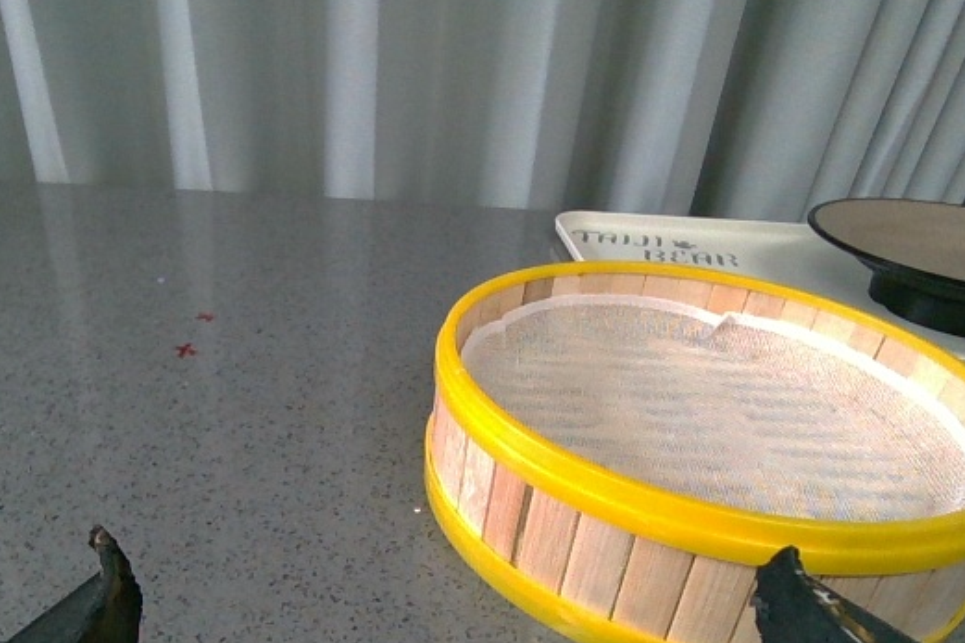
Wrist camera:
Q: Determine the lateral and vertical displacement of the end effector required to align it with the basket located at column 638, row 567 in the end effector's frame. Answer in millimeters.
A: 73 millimeters right, 81 millimeters down
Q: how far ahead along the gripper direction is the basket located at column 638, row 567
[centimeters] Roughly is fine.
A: 10 centimeters
